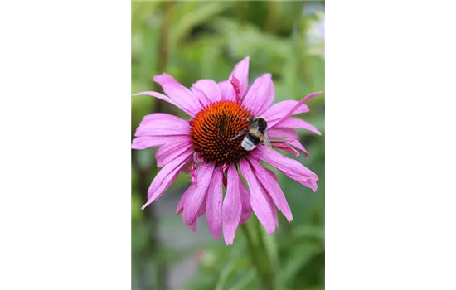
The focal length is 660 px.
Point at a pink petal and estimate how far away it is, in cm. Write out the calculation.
Position in the image: (231, 205)
Opposite edges: (229, 244), (235, 165)
Span in the image = sqrt((235 - 229)**2 + (244 - 165)**2) = 79 px
True span ~ 3.6 cm
Distance from the camera = focal length * true span / span in the image = 660 * 3.6 / 79 = 30.1 cm
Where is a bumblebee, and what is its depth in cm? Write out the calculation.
Position in the image: (254, 133)
Opposite edges: (249, 150), (259, 116)
Span in the image = sqrt((259 - 249)**2 + (150 - 116)**2) = 35 px
True span ~ 1.6 cm
Distance from the camera = focal length * true span / span in the image = 660 * 1.6 / 35 = 30.2 cm
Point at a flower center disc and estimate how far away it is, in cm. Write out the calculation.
Position in the image: (220, 132)
Opposite edges: (211, 161), (228, 101)
Span in the image = sqrt((228 - 211)**2 + (161 - 101)**2) = 62 px
True span ~ 3.0 cm
Distance from the camera = focal length * true span / span in the image = 660 * 3.0 / 62 = 31.9 cm
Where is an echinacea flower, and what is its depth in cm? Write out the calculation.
Position in the image: (225, 152)
Opposite edges: (154, 80), (292, 216)
Span in the image = sqrt((292 - 154)**2 + (216 - 80)**2) = 194 px
True span ~ 9.3 cm
Distance from the camera = focal length * true span / span in the image = 660 * 9.3 / 194 = 31.6 cm
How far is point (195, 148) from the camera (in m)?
0.323
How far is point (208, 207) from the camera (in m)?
0.303
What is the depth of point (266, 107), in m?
0.328
